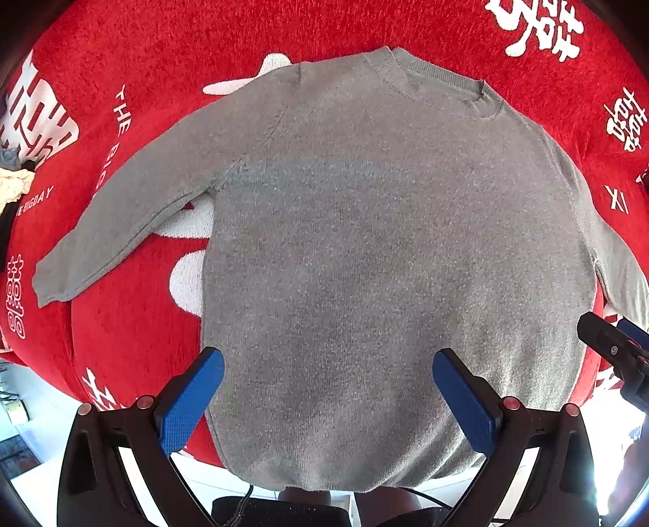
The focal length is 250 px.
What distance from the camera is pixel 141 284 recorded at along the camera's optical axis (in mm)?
174

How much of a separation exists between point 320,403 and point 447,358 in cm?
9.4

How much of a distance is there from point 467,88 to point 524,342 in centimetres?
29.4

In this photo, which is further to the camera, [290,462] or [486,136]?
[486,136]

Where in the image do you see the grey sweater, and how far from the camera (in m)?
(365, 264), 0.167 m

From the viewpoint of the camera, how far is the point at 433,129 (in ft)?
0.627

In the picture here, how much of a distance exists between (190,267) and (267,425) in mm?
129

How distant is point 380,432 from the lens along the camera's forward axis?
0.147m

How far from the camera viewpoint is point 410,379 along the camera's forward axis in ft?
0.501

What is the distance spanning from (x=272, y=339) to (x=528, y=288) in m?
0.214

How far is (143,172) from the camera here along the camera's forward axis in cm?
18.5

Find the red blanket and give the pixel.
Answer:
(142, 81)

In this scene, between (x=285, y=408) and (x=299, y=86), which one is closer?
(x=285, y=408)

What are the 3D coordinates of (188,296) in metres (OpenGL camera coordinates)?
(-0.104, -0.017, -0.170)

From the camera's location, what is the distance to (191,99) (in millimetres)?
221

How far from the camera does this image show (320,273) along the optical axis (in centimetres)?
16.5

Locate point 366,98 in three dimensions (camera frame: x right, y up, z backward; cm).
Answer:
(4.0, 16.9, -19.5)

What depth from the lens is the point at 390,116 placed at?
0.192m
